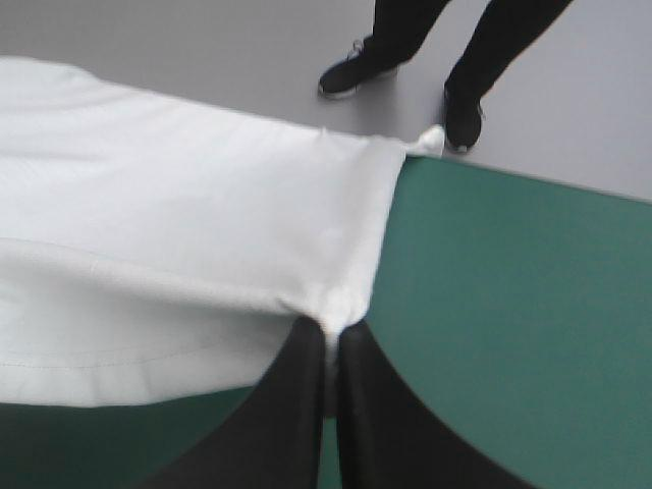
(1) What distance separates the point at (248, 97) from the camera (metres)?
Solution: Roughly 1.516 m from the viewpoint.
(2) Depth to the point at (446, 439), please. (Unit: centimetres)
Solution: The point at (446, 439) sits about 7.2 cm away.
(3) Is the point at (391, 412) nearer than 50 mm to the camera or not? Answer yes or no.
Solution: no
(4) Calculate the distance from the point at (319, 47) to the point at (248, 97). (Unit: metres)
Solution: It comes to 0.303 m.
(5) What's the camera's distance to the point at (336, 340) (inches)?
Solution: Depth: 4.1 in.
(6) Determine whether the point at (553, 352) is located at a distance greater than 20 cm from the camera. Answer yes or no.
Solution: yes
